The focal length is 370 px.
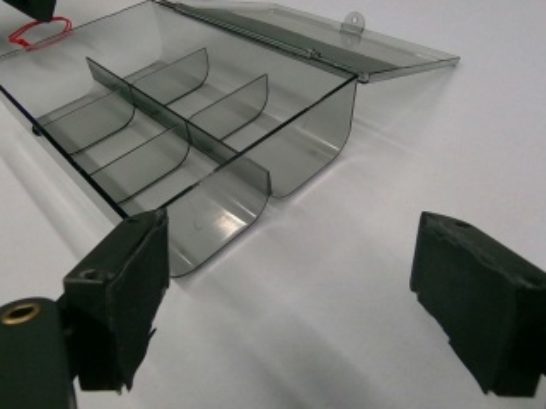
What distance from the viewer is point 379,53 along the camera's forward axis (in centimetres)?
28.0

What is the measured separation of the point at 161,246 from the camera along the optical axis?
0.281 feet

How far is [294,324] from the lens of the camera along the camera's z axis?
0.141 meters

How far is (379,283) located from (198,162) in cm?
11.3

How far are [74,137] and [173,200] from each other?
13.1 cm

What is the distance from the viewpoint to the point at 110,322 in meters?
0.062

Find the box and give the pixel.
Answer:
[174,111]

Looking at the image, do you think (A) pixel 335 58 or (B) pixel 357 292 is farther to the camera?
(A) pixel 335 58

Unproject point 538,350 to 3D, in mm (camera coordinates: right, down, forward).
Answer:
(47, 26, 68)

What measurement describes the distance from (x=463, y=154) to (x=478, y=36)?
146 millimetres

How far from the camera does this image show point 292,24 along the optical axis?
323 mm

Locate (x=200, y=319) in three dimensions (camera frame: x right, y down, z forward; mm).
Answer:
(-29, 45, 144)

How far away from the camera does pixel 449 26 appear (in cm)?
30.5

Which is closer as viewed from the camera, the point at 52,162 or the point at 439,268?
the point at 439,268

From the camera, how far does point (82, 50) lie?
0.799ft

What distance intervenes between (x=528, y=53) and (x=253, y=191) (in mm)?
238

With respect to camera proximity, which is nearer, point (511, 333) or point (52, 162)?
point (511, 333)

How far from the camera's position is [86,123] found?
0.720ft
